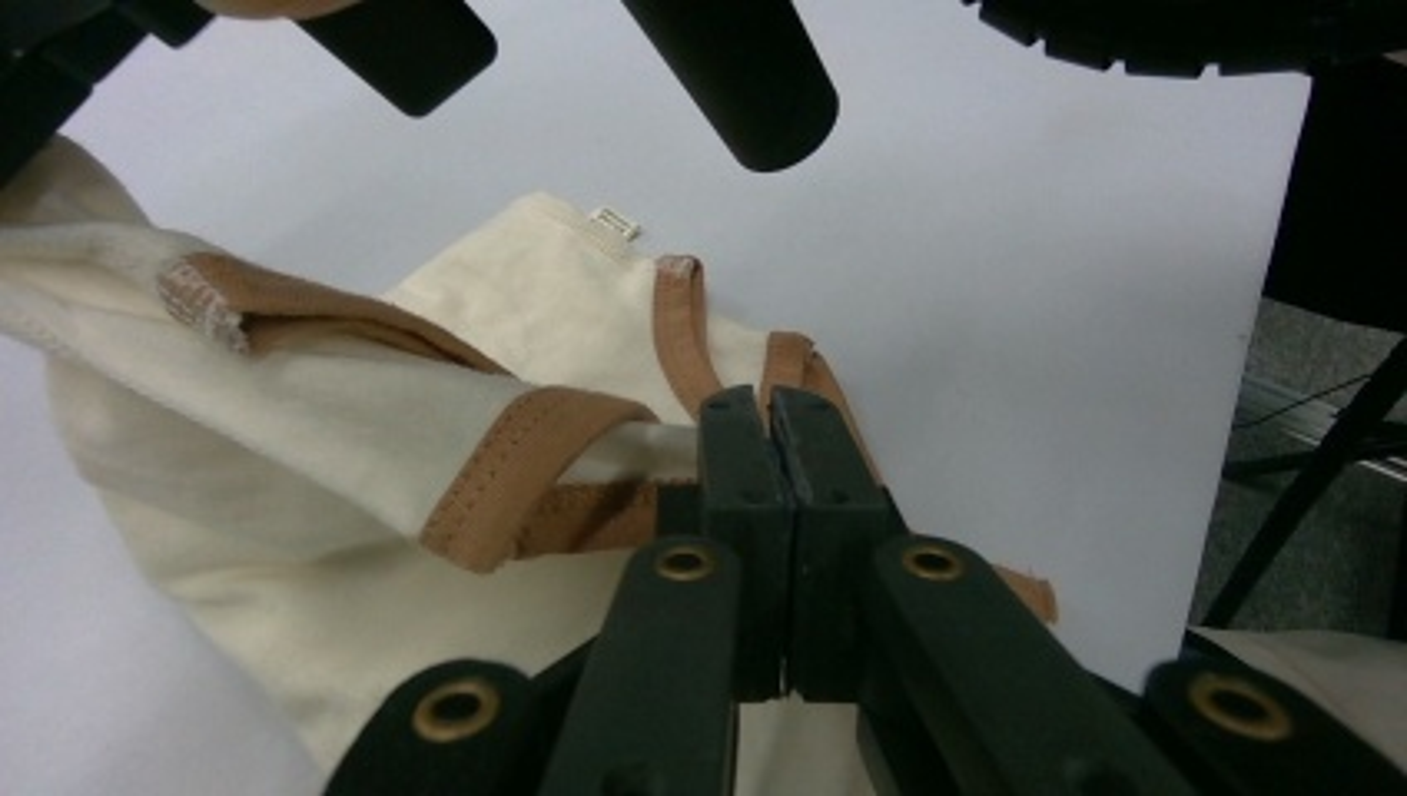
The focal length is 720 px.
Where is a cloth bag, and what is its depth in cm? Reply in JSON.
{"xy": [350, 452], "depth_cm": 9.4}
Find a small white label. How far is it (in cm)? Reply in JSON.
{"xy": [602, 213], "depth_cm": 26.2}
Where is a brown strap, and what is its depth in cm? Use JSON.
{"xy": [681, 316], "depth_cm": 21.8}
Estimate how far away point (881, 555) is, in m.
0.073
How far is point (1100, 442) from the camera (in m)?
0.213
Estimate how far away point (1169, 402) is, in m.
0.224
